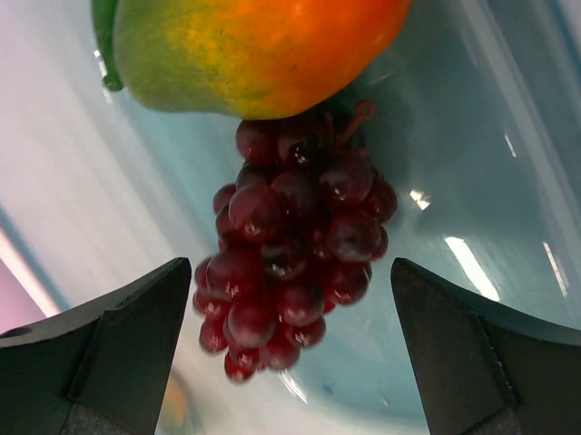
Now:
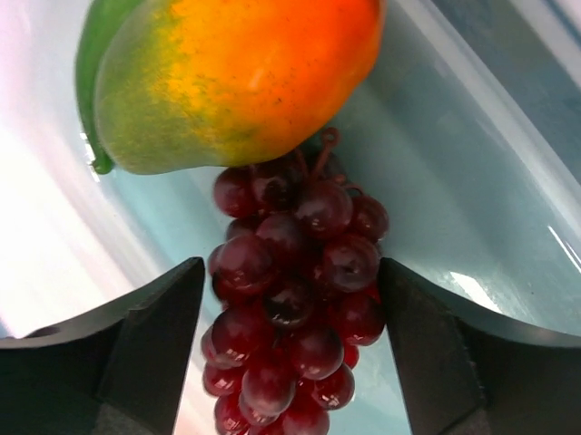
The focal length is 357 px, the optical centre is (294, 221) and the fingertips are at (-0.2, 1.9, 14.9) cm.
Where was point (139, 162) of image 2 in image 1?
[154, 100]
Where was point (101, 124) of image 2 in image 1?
[119, 58]
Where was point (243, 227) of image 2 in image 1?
[258, 174]
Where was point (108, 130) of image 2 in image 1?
[126, 65]
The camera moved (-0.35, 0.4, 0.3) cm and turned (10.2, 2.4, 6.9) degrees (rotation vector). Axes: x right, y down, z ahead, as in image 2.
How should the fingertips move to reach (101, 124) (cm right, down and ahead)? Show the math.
Same point in image 1: (119, 58)
Lens distortion: too large to triangulate
Depth by eye ≈ 13.2 cm
Right of the camera = (x - centre x) × depth / focal length = (101 - 294) × 13.2 / 357 = -7.1 cm
Down from the camera = (y - centre y) × depth / focal length = (124 - 221) × 13.2 / 357 = -3.6 cm
Offset = (right, down, depth) - fingertips = (-7.1, -3.6, 13.2) - (-0.2, 1.9, 14.9) = (-6.9, -5.5, -1.7) cm
Between the fingers? no
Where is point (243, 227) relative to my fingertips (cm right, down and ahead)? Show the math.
Same point in image 1: (258, 174)
Lens distortion: too large to triangulate
Depth by eye ≈ 13.7 cm
Right of the camera = (x - centre x) × depth / focal length = (243 - 294) × 13.7 / 357 = -2.0 cm
Down from the camera = (y - centre y) × depth / focal length = (227 - 221) × 13.7 / 357 = 0.2 cm
Offset = (right, down, depth) - fingertips = (-2.0, 0.2, 13.7) - (-0.2, 1.9, 14.9) = (-1.8, -1.7, -1.2) cm
Between the fingers? no
